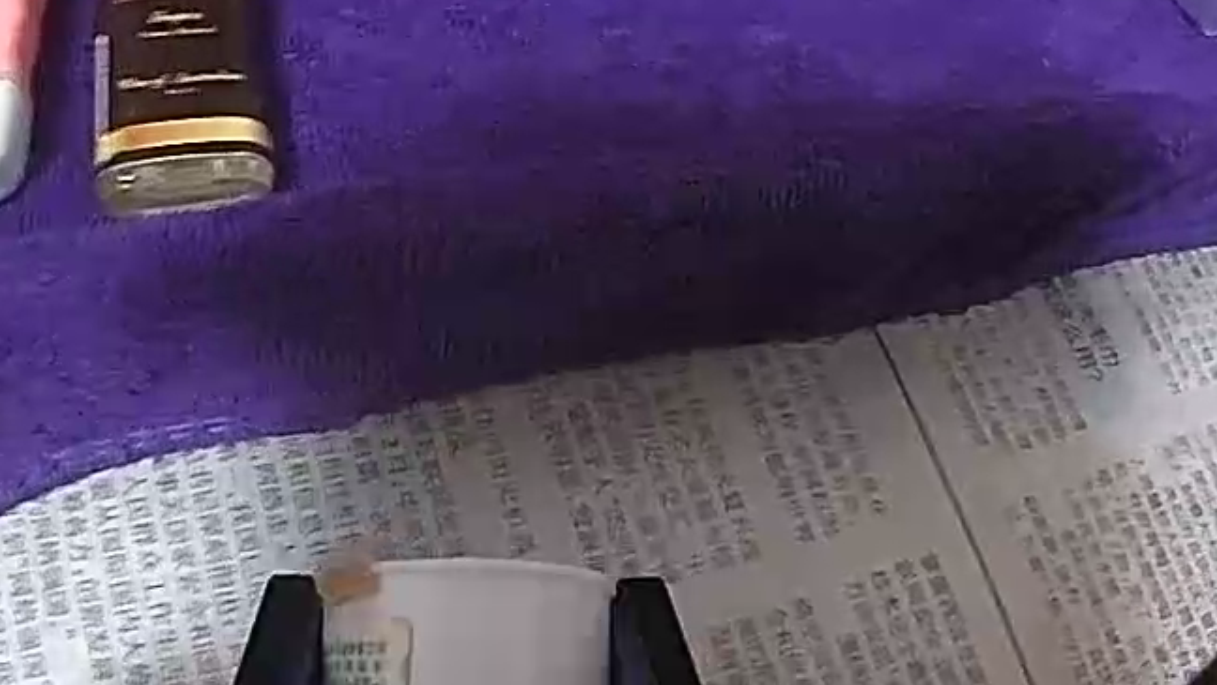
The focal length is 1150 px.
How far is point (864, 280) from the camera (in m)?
0.144
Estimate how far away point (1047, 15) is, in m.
0.194
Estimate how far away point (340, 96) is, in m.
0.161
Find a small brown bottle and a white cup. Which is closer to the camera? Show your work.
Small brown bottle: at (183, 111), depth ~ 14.4 cm
White cup: at (464, 670), depth ~ 10.0 cm
Compare the depths: 10.0 < 14.4
Answer: white cup
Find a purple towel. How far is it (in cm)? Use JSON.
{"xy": [631, 87], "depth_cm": 16.9}
